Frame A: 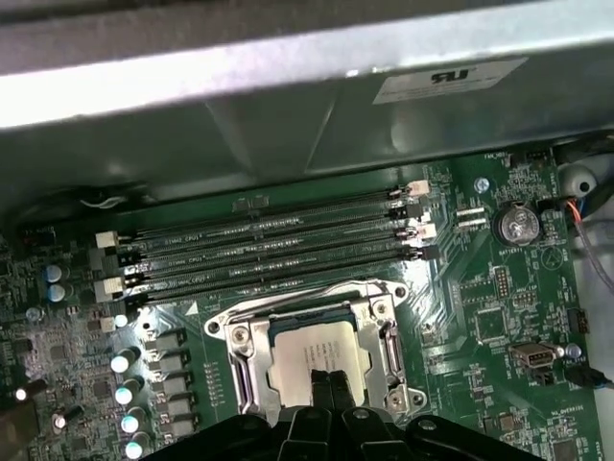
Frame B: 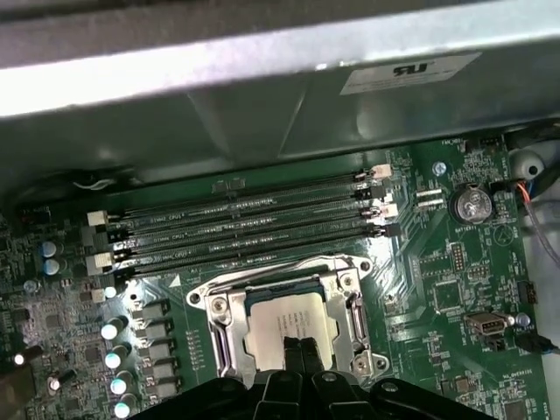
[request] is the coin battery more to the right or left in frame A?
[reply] Right
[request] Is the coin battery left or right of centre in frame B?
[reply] Right
